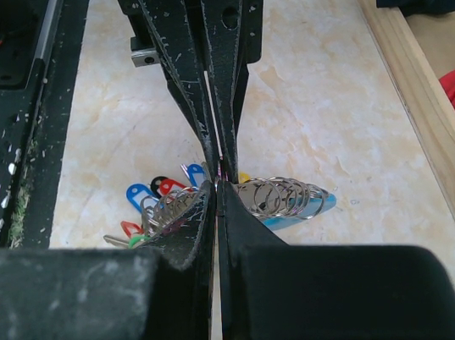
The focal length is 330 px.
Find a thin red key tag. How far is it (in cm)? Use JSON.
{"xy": [169, 184], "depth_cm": 33.4}
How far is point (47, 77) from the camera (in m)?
0.404
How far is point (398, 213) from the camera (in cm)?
36.8
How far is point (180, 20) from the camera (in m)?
0.140
